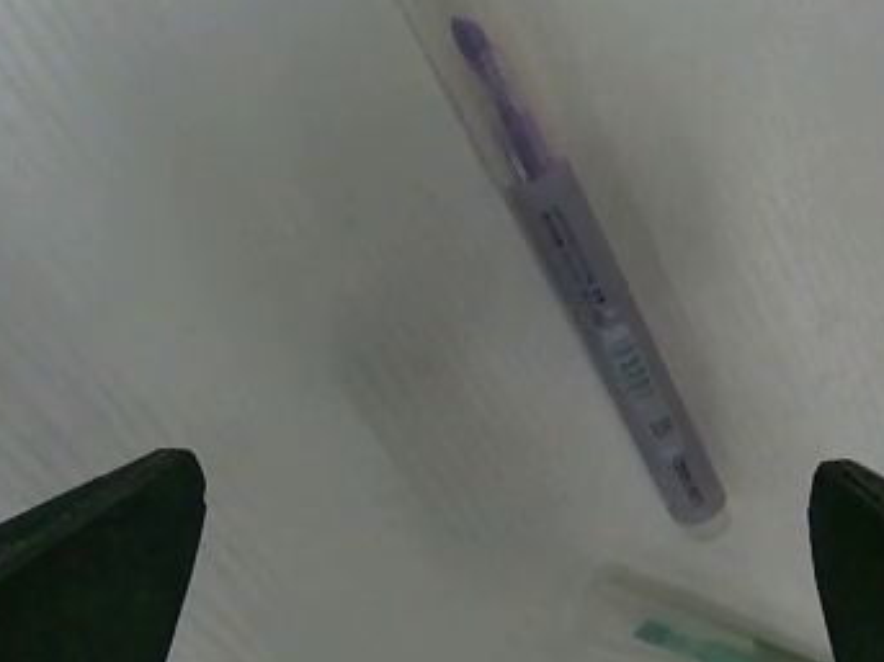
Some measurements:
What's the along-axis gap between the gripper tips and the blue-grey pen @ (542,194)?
Roughly 47 mm ahead of the tips.

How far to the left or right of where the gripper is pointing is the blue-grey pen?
About 6 mm right.

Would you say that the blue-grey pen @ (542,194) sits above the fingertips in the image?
Yes.

